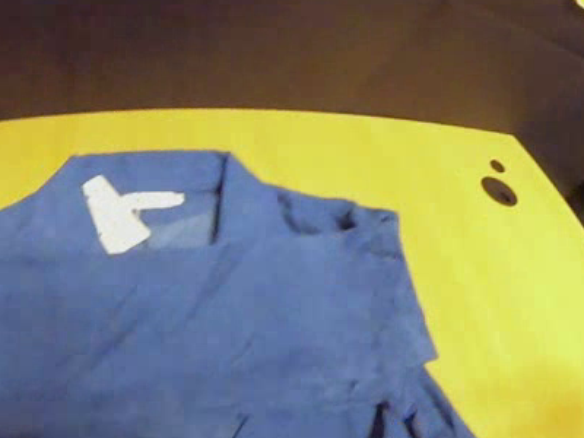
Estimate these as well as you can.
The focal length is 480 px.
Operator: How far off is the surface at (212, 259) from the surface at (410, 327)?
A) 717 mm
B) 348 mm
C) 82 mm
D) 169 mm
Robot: D
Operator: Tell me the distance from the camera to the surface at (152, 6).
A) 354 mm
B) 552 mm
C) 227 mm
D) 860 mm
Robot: A
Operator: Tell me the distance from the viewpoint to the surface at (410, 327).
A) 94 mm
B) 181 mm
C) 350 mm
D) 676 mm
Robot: C
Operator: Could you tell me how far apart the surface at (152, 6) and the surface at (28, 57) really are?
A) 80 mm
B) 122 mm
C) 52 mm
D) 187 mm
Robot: B
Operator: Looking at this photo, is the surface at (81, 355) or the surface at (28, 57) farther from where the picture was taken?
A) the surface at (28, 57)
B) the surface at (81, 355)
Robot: A
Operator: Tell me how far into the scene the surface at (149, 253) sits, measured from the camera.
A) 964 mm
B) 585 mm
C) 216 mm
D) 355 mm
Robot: D
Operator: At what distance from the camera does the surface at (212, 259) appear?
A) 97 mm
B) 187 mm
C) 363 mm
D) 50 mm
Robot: C
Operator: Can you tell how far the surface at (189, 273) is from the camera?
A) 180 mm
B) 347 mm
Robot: B
